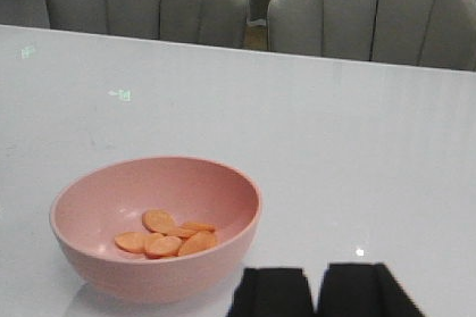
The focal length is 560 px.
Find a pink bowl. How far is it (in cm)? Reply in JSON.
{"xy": [105, 202], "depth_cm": 39.6}
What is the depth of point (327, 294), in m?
0.108
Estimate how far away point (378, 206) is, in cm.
49.8
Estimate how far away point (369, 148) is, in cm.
60.9
